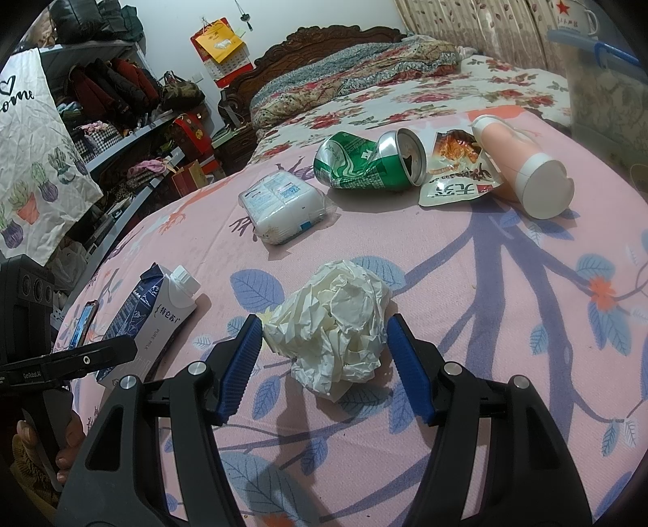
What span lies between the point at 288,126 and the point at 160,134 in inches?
54.91

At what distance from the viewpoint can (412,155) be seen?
202mm

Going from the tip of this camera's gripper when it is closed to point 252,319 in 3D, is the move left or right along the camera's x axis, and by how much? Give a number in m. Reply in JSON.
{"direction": "left", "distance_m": 0.035}

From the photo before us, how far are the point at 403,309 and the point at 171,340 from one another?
0.640 feet

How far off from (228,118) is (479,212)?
2.339 metres

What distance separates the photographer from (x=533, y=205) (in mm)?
128

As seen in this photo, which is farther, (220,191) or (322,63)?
(322,63)

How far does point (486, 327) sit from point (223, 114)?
2.442 meters

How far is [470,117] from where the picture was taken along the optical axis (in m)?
0.327

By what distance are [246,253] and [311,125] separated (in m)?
0.847

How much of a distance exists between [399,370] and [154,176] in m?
1.765

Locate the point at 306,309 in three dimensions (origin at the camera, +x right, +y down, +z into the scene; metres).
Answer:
(-0.008, 0.022, 0.110)

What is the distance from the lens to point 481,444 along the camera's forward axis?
2.86 inches

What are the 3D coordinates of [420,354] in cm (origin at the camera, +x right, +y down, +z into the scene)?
(3.6, 3.5, 8.3)

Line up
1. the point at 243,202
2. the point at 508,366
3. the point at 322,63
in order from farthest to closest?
the point at 322,63, the point at 243,202, the point at 508,366

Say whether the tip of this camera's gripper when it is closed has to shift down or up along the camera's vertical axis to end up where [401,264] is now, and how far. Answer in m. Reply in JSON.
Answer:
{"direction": "up", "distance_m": 0.034}

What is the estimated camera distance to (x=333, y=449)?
9.8 cm

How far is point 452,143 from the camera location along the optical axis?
21.9cm

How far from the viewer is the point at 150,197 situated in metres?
1.265

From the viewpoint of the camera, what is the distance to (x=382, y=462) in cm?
8.6

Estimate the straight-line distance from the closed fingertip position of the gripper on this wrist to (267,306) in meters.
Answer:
0.066

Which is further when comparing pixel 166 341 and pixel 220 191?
pixel 220 191

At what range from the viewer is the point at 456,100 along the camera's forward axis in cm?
59.3

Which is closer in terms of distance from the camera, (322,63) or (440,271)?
(440,271)

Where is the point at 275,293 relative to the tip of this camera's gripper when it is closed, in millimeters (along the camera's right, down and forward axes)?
(-38, -12, 58)

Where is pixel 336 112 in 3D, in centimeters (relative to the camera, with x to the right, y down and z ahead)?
(5.4, -63.0, 92.8)

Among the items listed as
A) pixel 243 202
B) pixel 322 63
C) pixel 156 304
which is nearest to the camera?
pixel 156 304
